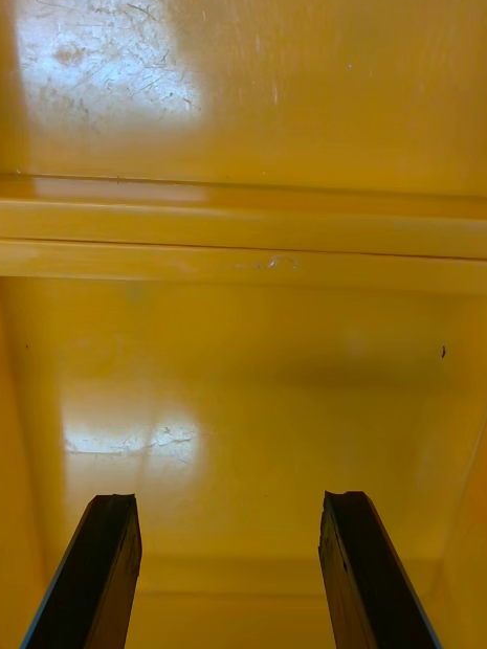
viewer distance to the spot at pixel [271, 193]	8.0 inches
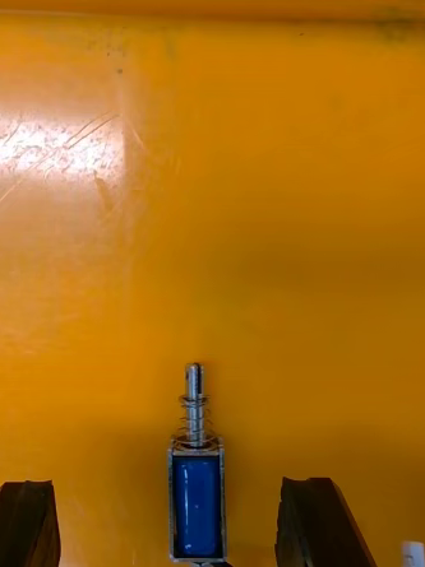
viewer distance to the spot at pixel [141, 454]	5.9 inches
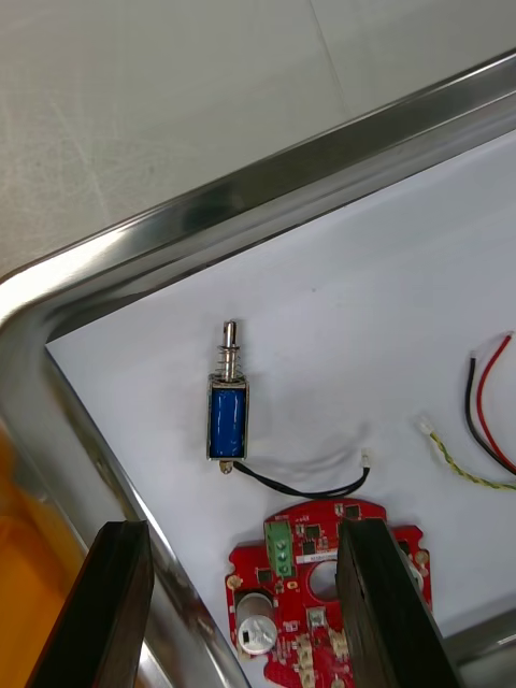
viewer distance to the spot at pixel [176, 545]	7.2 inches
